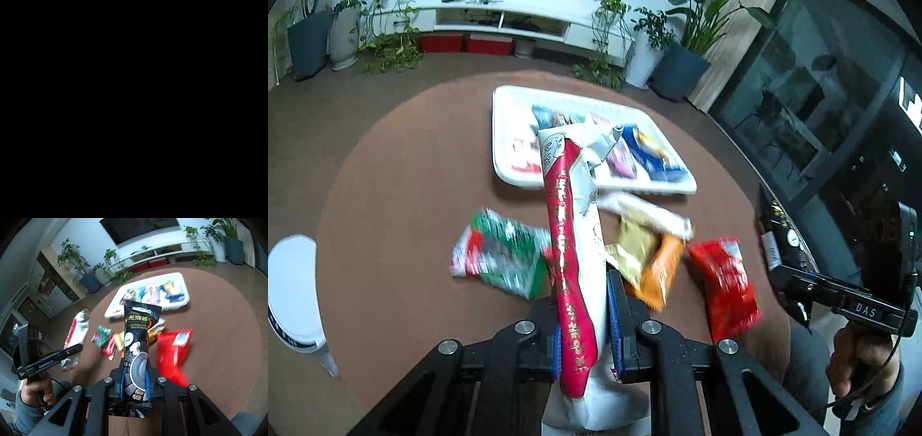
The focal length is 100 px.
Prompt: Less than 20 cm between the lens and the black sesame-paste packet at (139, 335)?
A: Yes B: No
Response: A

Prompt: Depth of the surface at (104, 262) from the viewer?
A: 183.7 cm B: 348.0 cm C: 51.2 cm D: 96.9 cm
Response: A

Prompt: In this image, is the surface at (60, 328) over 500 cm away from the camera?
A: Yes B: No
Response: B

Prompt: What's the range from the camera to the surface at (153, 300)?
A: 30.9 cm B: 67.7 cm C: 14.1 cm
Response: A

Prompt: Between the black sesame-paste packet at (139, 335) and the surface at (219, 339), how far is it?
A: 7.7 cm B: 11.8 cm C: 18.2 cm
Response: C

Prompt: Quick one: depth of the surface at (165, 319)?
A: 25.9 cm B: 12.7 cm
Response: A

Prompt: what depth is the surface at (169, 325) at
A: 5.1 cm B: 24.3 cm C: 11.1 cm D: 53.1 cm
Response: B

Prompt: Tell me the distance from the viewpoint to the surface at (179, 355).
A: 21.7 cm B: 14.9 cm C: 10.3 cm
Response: B

